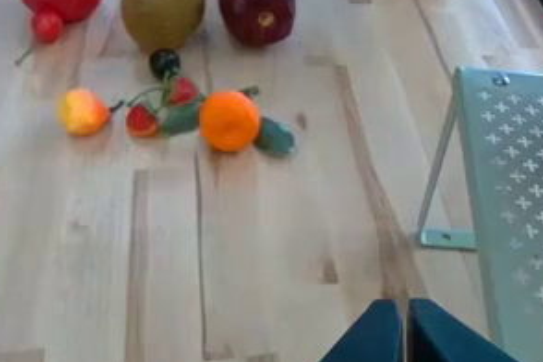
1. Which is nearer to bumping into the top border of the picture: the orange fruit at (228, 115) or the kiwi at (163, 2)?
the kiwi
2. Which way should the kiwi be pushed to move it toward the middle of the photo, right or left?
right
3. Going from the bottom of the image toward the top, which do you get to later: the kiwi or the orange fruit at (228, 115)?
the kiwi
